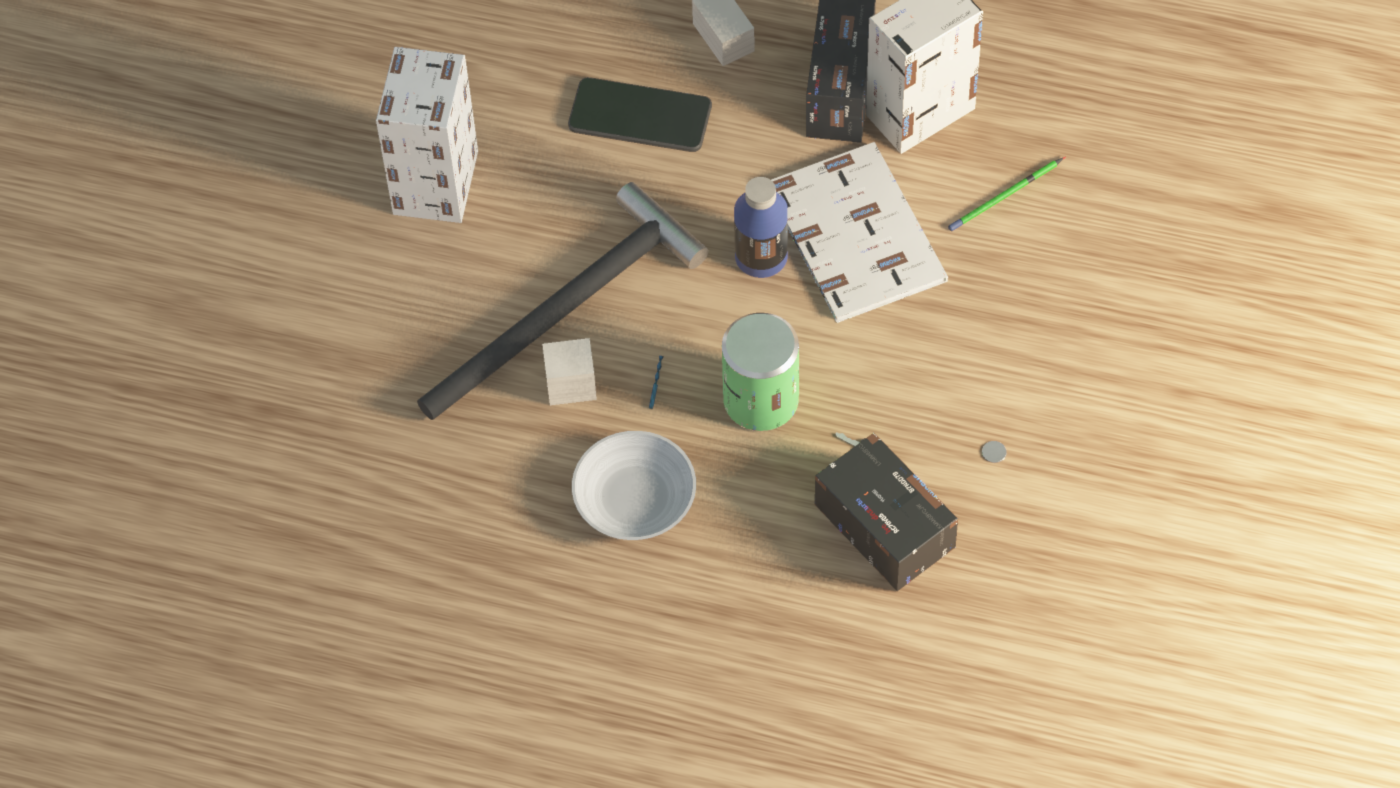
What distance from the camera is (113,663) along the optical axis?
3.240 m

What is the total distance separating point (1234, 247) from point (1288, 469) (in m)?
0.258

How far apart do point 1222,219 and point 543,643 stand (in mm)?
825

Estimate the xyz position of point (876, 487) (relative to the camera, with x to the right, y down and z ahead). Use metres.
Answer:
(0.168, 0.089, 3.249)

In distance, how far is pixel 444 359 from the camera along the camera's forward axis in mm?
3401

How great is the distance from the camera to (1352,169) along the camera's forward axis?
349.1 cm

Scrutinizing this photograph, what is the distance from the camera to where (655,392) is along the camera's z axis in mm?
3372

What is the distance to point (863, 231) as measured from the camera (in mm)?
3454

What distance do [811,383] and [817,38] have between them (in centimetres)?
37.1

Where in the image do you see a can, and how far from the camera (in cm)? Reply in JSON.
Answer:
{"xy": [760, 371], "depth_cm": 325.9}

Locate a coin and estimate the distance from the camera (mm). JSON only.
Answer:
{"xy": [994, 452], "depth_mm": 3332}

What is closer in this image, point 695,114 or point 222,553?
point 222,553

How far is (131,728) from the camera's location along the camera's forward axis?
320.6 centimetres

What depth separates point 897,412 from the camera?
3.359 meters

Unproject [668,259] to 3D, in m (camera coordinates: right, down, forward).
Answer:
(-0.032, -0.136, 3.455)

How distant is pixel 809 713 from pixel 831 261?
1.622ft

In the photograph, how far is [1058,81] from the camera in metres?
3.554

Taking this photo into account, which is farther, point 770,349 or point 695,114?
point 695,114
